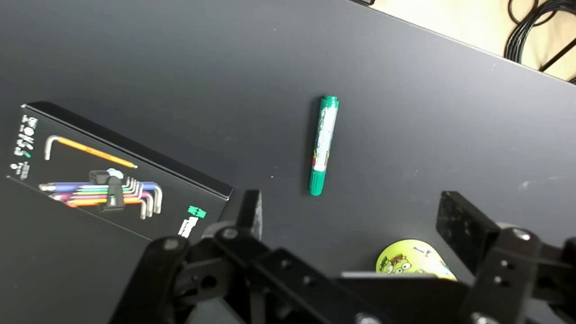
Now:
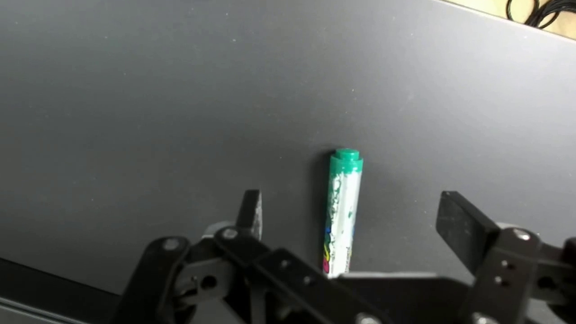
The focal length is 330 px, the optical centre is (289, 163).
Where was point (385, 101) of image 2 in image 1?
[354, 70]
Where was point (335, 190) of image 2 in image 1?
[322, 117]
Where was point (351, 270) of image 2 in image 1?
[328, 168]
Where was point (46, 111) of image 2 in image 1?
[170, 61]
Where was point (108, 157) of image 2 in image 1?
[199, 89]
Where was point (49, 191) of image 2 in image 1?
[166, 105]
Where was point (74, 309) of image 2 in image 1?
[176, 170]
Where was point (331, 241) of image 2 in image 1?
[317, 146]
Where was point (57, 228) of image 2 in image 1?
[167, 127]
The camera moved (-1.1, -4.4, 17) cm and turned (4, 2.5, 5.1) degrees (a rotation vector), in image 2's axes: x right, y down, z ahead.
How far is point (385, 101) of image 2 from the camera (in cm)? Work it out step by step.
Match in image 1: (354, 70)
Lens distortion: small
Corrected for the turn = (354, 70) rotated by (-4, -2.5, -5.1) degrees = (331, 90)
Disparity in x = 331 − 385 = -54 px
Pixels from centre = 331 − 289 = 42 px
Depth = (focal length × move right − pixels from centre × move ahead) / disparity = (330 × (-1.1) − 42 × 17) / (-54) = (-363 − 714) / (-54) = -1077 / (-54) = 19.9 cm
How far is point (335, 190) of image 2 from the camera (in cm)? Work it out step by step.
Match in image 1: (322, 117)
Lens distortion: small
Corrected for the turn = (322, 117) rotated by (-4, -2.5, -5.1) degrees = (304, 138)
Disparity in y = 138 − 190 = -52 px
Pixels from centre = 138 − 163 = -25 px
Depth = (focal length × move down − pixels from centre × move ahead) / disparity = (330 × (-4.4) − (-25) × 17) / (-52) = (-1452 − (-425)) / (-52) = -1027 / (-52) = 19.8 cm
